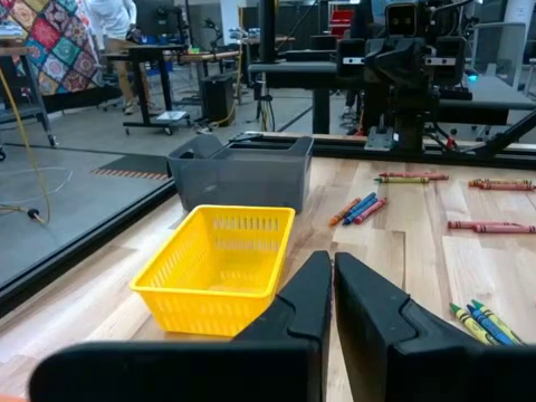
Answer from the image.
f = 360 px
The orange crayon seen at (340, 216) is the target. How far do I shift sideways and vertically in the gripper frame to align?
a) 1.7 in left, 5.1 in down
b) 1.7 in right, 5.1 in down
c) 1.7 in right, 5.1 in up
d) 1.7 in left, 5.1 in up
b
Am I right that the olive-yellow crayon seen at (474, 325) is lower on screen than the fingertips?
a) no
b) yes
b
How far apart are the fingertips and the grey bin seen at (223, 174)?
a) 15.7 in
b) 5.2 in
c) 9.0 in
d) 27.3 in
a
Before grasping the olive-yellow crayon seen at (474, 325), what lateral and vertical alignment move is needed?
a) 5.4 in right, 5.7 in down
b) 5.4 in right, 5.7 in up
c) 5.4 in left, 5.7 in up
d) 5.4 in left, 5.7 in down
a
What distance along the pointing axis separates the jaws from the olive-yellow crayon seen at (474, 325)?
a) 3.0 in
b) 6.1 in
b
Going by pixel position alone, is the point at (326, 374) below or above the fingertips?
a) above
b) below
b
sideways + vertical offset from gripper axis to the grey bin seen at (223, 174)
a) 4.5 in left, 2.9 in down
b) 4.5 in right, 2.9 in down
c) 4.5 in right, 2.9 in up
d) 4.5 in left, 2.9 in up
a
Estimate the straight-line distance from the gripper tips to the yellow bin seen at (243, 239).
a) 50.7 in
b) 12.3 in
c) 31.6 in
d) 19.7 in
b
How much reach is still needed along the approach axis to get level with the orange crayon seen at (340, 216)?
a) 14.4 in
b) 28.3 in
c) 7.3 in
a
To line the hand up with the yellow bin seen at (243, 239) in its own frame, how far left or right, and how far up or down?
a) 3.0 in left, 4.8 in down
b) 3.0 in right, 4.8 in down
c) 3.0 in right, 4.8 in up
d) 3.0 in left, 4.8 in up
a
